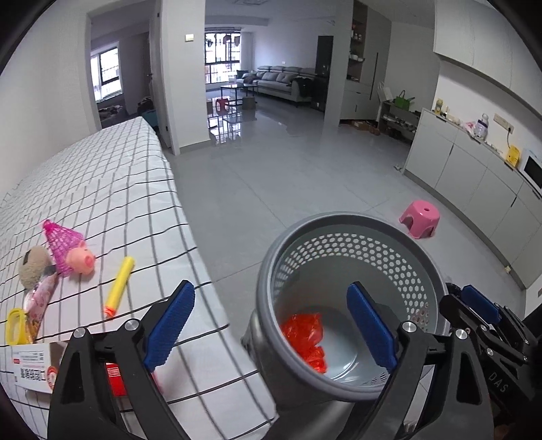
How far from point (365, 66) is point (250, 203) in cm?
314.9

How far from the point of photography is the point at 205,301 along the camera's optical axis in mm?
174

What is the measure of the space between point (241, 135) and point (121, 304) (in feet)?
8.533

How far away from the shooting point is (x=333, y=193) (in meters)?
1.603

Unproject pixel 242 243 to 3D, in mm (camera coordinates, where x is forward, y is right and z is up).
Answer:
(1199, -169, -95)

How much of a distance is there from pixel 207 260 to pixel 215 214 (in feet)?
1.259

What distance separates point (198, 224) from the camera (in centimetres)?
128.7

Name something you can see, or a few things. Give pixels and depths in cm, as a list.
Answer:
- checked table (112, 189): 29.6 cm

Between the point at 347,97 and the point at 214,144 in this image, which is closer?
the point at 214,144

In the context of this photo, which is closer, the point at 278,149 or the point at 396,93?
the point at 278,149

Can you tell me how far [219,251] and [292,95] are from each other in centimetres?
391.3

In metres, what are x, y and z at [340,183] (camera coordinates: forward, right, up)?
(1.726, 0.604, 0.381)

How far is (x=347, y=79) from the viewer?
2484 millimetres

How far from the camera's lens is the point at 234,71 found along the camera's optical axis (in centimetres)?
530.7

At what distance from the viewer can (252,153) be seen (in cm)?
207.3

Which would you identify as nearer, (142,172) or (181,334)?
(181,334)

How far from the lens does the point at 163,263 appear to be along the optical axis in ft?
0.661

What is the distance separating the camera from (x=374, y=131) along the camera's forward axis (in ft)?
9.758
